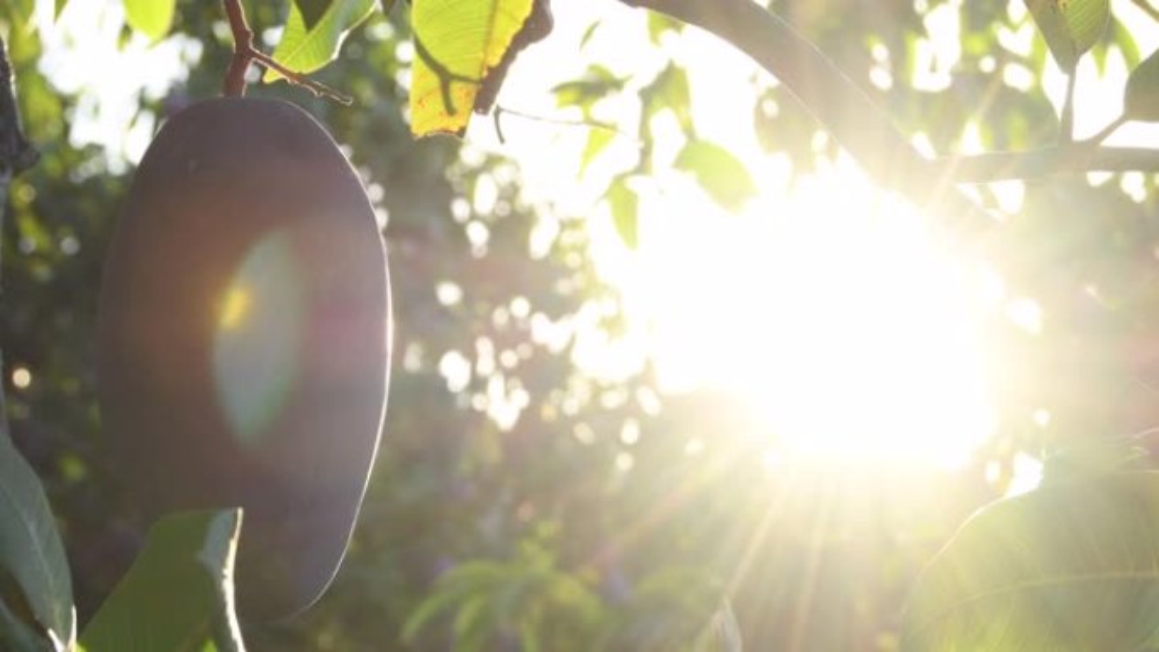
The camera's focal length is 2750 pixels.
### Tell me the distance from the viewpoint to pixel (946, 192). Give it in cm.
67.0 centimetres

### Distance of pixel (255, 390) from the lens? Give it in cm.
67.8 centimetres

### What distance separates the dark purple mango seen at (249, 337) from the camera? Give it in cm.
68.3 centimetres

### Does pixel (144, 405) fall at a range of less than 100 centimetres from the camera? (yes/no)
Yes

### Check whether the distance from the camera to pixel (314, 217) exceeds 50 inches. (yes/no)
No

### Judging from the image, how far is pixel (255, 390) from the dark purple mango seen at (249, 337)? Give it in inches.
0.5 inches

